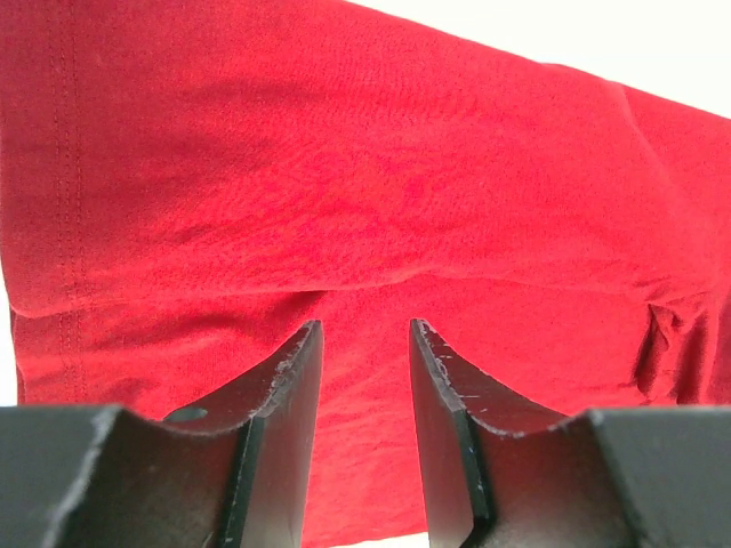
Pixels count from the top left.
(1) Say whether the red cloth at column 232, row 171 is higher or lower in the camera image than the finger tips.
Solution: The red cloth at column 232, row 171 is higher in the camera image.
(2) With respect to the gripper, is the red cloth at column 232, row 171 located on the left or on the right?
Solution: Left, no doubt.
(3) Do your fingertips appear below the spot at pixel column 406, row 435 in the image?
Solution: No.
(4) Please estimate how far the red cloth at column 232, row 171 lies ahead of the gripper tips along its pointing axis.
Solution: That'd be 79 millimetres.
